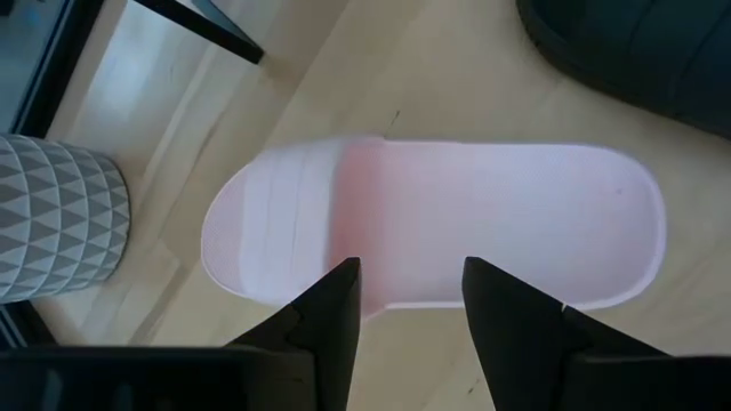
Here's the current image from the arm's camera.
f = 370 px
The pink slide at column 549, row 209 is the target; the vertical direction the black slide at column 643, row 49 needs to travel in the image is down.
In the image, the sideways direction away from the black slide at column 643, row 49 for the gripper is left.
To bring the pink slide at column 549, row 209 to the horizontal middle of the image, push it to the left.
